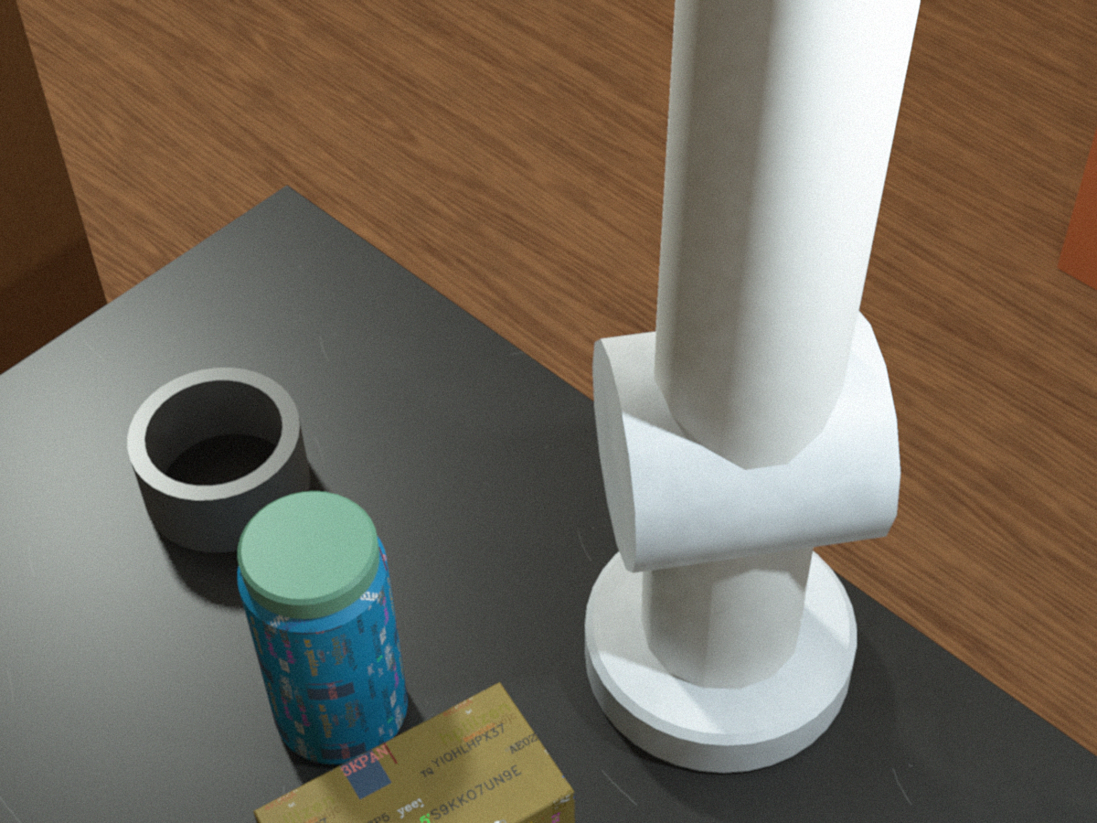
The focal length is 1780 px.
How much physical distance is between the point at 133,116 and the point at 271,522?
1976 millimetres

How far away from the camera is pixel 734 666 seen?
0.87 metres

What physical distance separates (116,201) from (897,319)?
1.11 meters

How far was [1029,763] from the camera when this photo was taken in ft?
2.94

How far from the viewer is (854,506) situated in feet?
2.51

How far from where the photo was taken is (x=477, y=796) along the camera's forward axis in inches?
31.99

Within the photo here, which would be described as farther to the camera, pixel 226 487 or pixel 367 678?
pixel 226 487

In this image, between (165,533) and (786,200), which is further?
(165,533)

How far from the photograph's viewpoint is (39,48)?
2.78 meters

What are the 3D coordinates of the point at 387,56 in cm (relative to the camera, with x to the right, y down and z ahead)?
(-24.9, -54.7, 275.0)

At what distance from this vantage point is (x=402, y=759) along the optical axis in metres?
0.82

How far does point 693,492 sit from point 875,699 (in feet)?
0.77

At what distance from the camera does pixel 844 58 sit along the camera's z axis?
22.49 inches

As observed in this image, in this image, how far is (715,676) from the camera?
0.88m

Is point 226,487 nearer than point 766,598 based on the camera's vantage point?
No

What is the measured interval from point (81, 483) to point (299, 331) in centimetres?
16.3

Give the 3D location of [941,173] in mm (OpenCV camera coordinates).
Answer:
(563, -341, 2557)
